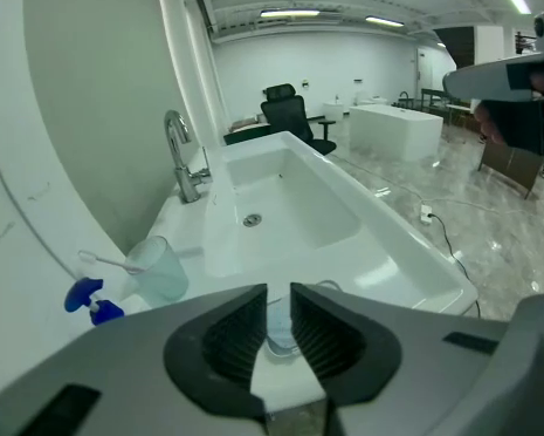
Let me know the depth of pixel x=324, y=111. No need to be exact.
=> 413 cm
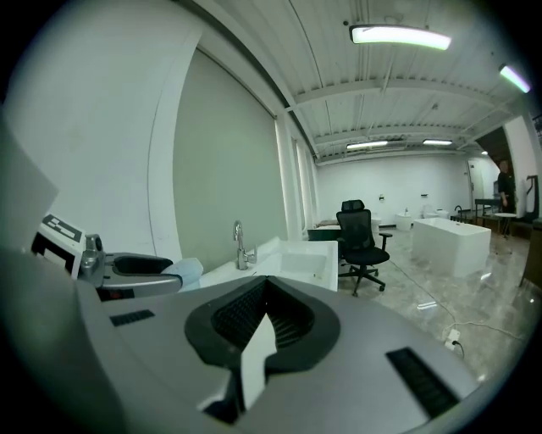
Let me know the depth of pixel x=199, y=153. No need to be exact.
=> 69 cm
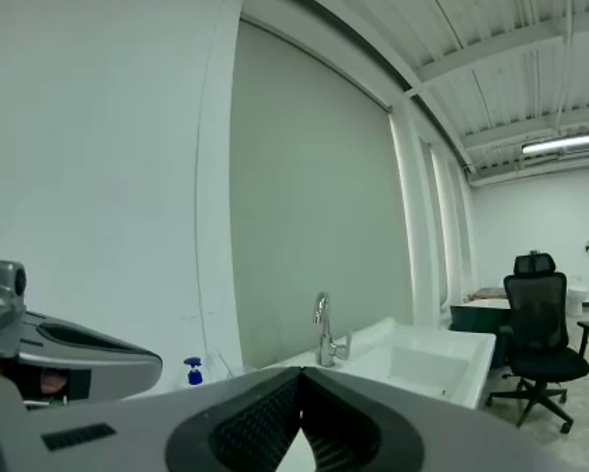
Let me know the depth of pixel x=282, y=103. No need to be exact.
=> 101 cm
